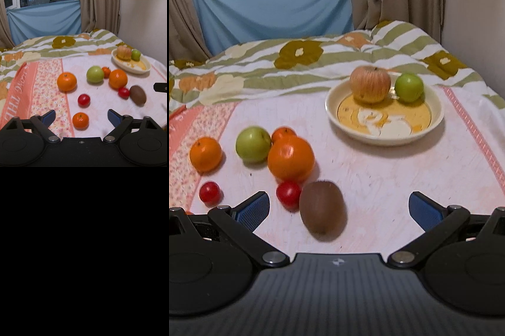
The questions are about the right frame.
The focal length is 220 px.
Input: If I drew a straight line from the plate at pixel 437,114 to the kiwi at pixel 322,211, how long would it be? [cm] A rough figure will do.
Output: Around 24 cm
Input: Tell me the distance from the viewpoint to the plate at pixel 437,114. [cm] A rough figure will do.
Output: Around 32 cm
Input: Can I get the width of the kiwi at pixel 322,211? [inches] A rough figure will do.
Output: Around 2 in
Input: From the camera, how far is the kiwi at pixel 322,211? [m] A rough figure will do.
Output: Around 0.22 m
